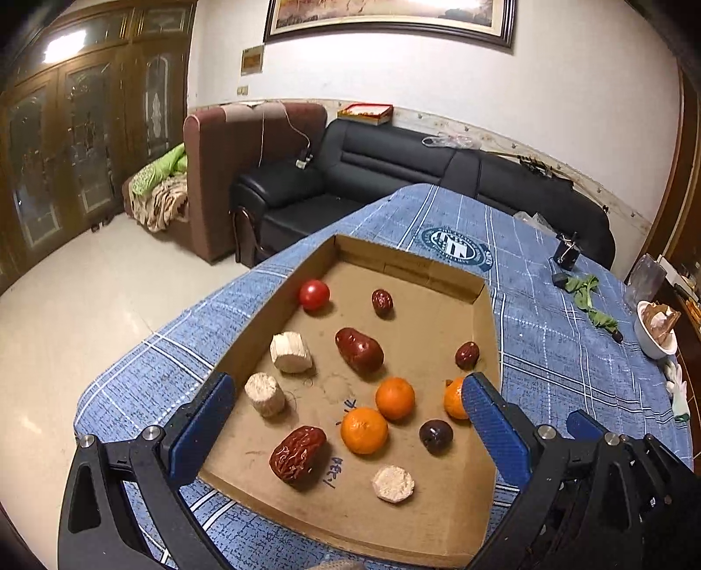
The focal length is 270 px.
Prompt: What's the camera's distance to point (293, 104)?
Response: Its depth is about 1.39 m.

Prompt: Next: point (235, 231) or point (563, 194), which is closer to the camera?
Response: Going with point (563, 194).

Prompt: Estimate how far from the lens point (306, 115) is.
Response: 1.46 m, roughly.

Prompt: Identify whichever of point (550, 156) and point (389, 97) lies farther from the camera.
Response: Point (389, 97) is farther.

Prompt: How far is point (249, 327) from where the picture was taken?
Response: Somewhere near 0.21 m.

